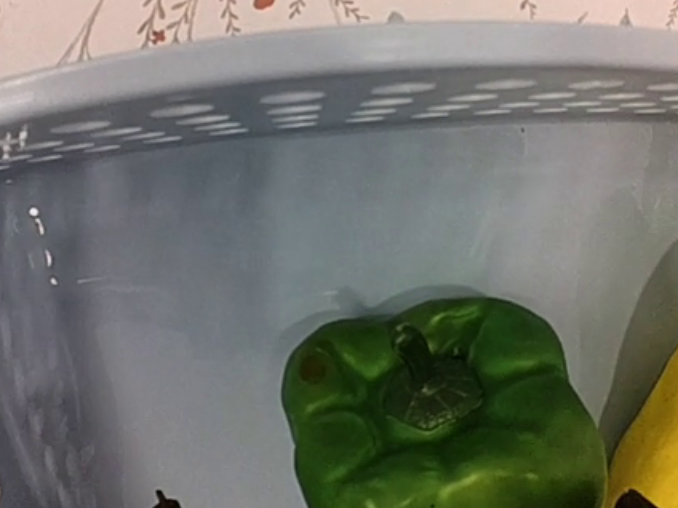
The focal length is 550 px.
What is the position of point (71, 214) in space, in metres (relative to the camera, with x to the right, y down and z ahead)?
(-0.074, -0.011, 0.138)

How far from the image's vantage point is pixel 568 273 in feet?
0.497

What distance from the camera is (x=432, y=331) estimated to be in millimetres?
120

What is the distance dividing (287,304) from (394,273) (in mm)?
30

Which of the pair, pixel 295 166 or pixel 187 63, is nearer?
pixel 187 63

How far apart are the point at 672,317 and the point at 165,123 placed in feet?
0.534

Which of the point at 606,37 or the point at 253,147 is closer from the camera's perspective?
the point at 606,37

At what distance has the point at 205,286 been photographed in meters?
0.145

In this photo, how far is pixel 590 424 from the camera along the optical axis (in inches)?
3.97

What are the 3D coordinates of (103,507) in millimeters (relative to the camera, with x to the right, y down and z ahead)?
(-80, 83, 157)

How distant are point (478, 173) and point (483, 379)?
6.0 centimetres

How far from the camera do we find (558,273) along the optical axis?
151 millimetres

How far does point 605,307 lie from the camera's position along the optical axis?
155mm

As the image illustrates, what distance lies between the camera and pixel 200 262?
0.471 ft

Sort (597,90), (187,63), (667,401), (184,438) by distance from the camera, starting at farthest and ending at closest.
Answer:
(184,438) > (667,401) > (597,90) > (187,63)

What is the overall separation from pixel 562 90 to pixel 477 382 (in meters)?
0.061

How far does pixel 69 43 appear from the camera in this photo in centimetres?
13.0

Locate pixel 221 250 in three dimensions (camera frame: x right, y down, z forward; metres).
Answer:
(-0.031, -0.001, 0.143)

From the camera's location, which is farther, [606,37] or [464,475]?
[464,475]

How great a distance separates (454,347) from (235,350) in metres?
0.063

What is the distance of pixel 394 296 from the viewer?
14.9 cm

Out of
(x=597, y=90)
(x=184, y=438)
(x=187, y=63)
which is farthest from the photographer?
(x=184, y=438)
